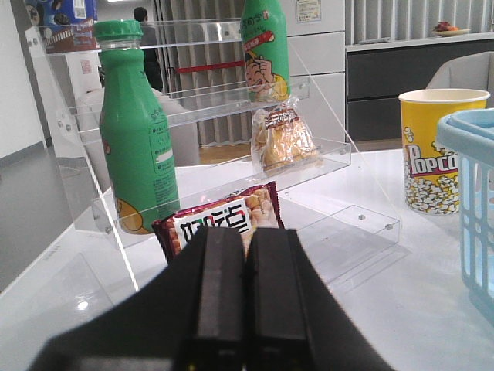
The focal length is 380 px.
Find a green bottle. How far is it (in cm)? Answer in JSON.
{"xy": [139, 131], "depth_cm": 35.6}
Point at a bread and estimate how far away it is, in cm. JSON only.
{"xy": [284, 139], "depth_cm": 49.5}
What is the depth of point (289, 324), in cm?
7.4
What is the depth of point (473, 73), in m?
1.585
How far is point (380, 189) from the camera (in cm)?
70.3
